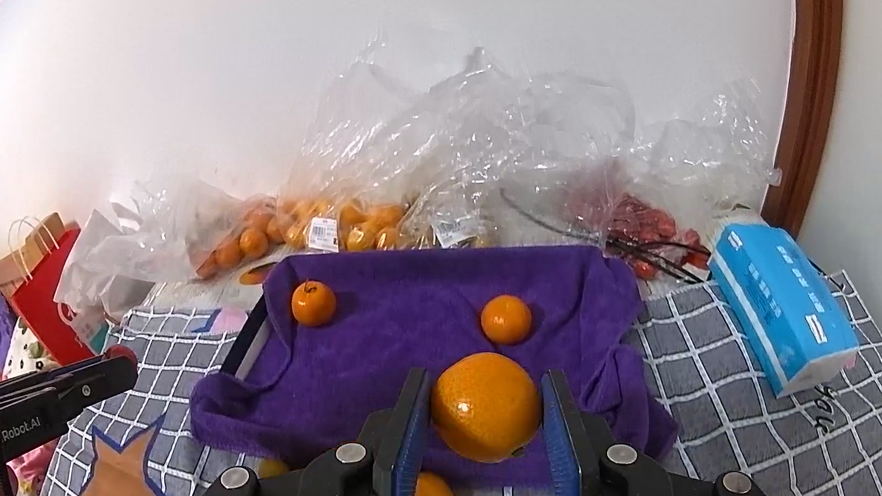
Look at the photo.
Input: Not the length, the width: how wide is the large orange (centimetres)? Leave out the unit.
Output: 3.2
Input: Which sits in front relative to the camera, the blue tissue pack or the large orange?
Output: large orange
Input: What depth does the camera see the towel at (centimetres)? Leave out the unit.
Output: 31.5
